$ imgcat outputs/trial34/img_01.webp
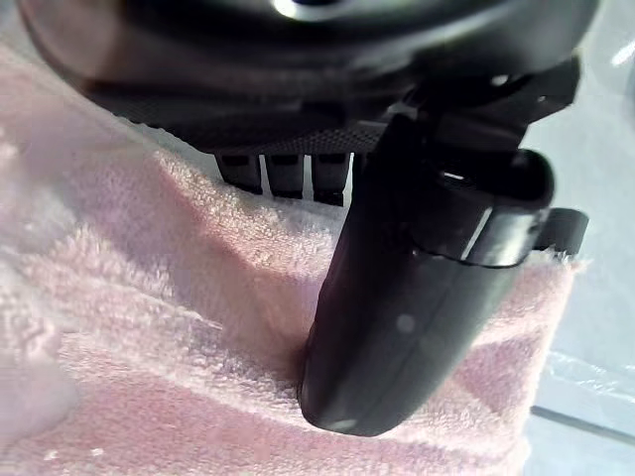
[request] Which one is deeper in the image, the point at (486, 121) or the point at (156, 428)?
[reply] The point at (156, 428)
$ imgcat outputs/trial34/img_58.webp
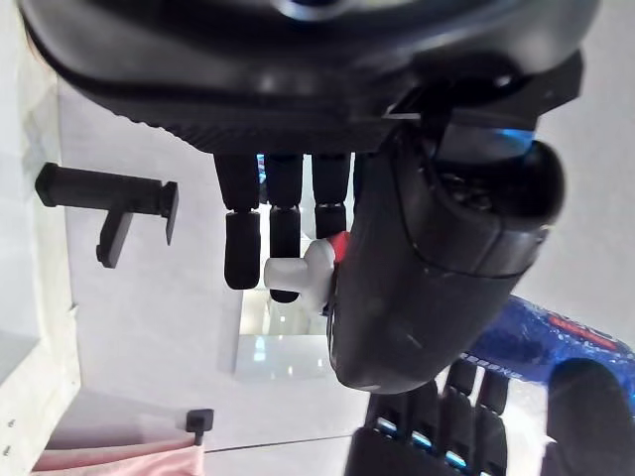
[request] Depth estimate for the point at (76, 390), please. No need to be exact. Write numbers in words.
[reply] Fifty-five centimetres
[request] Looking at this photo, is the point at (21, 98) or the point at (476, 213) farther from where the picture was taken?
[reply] The point at (21, 98)
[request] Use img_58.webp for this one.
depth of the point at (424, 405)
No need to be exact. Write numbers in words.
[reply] Seventeen centimetres
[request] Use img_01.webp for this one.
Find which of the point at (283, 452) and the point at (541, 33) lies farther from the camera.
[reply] The point at (283, 452)
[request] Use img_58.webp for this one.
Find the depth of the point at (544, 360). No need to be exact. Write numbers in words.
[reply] Thirteen centimetres
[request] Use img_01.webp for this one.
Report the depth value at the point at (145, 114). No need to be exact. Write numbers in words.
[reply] Six centimetres
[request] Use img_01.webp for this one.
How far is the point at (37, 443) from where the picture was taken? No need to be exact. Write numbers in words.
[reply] Nine centimetres
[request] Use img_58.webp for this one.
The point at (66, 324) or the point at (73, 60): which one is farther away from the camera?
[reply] The point at (66, 324)
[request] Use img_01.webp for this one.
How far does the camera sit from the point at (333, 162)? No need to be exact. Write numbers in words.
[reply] Eleven centimetres
